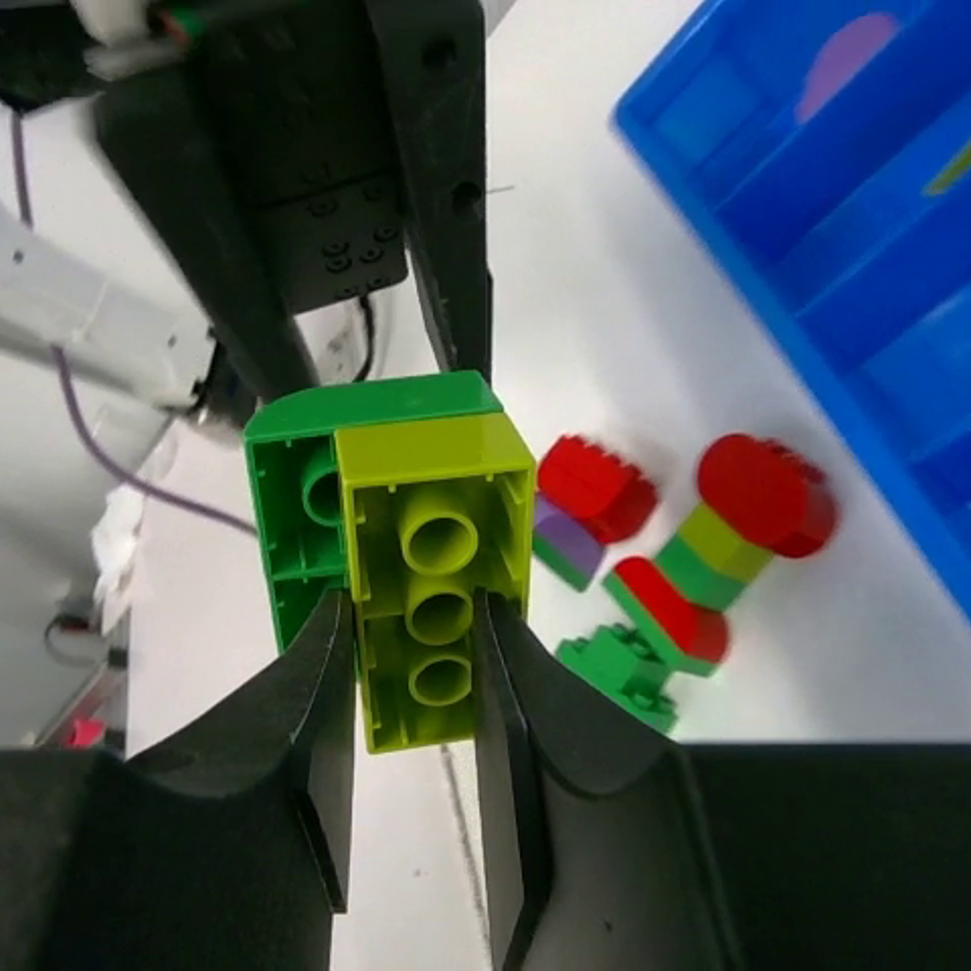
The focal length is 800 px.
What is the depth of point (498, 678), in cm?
10.2
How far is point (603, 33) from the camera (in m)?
0.588
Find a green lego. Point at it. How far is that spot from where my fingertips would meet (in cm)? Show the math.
Where the fingertips would meet: at (416, 611), depth ≈ 14.9 cm
Green lego: at (442, 486), depth ≈ 13.2 cm
Forward = object depth − fingertip depth = 13.2 − 14.9 = -1.7 cm
Right of the fingertips ≈ 0.5 cm
Down from the fingertips ≈ -2.3 cm
Straight-line distance = √(forward² + right² + down²) = √((-1.7)² + 0.5² + (-2.3)²) = 2.9 cm
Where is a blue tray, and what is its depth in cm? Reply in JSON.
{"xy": [858, 152], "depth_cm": 36.9}
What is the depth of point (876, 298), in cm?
32.8
